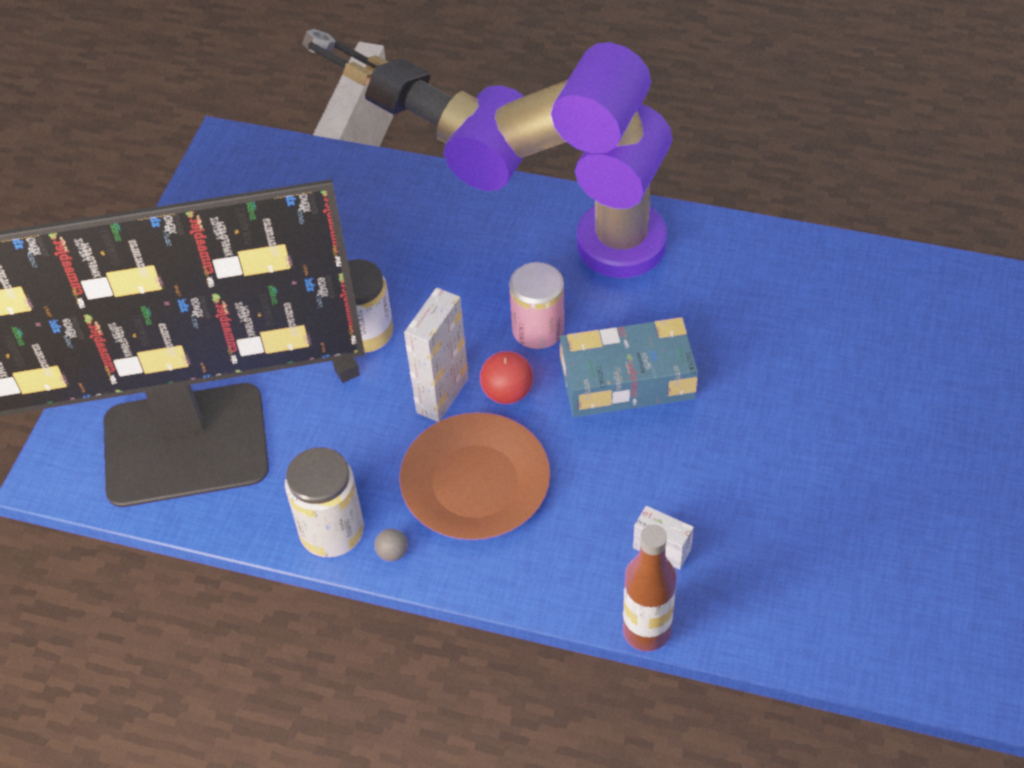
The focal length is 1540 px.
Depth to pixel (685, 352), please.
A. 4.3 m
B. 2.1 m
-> B
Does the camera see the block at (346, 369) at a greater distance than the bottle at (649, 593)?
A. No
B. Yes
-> B
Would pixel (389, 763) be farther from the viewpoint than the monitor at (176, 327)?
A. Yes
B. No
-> A
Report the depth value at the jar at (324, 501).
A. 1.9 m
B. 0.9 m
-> A
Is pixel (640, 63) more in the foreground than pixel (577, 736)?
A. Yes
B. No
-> A
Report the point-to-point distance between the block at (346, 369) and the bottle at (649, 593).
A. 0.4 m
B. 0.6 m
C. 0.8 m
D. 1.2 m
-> B
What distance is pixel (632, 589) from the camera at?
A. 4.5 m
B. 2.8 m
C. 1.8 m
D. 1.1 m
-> C
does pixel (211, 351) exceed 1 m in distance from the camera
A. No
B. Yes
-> B
